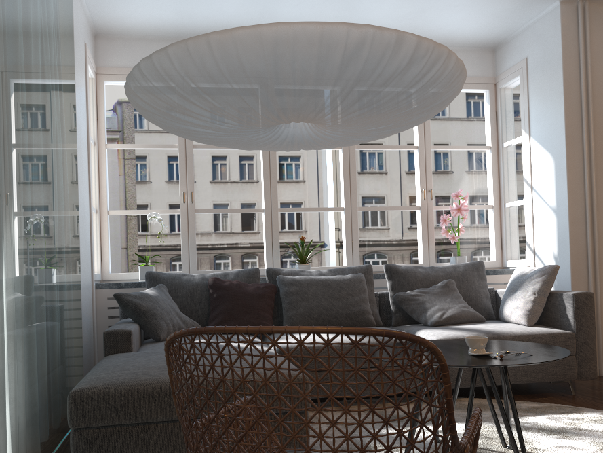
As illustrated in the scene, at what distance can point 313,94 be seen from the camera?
222 centimetres

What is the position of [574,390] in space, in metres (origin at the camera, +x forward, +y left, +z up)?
(3.93, -1.80, -1.08)

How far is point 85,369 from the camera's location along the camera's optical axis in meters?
3.82

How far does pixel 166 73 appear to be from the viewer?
86.4 inches

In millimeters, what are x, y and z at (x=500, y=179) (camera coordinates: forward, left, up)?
(5424, -1777, 413)

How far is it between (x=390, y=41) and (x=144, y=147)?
3.21 metres

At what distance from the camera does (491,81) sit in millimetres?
5503

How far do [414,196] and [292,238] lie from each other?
1252 cm

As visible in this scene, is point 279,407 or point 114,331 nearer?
point 279,407

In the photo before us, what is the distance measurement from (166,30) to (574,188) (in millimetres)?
3362

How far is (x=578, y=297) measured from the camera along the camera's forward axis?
3.82 m

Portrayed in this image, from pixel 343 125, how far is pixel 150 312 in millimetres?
1861

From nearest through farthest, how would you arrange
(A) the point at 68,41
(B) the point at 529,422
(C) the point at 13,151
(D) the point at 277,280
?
(C) the point at 13,151, (B) the point at 529,422, (A) the point at 68,41, (D) the point at 277,280

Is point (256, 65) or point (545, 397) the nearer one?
point (256, 65)

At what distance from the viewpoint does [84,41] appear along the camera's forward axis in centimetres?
435

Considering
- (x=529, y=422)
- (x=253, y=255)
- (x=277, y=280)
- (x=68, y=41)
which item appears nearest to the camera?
(x=529, y=422)

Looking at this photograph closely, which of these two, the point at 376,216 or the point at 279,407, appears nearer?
the point at 279,407

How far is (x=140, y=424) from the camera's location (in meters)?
2.33

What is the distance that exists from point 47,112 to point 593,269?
3.85 m

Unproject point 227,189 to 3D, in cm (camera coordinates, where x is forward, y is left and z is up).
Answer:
(6037, 742, 371)

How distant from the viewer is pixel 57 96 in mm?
3304

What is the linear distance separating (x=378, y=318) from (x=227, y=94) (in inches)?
101

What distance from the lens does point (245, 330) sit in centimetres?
124
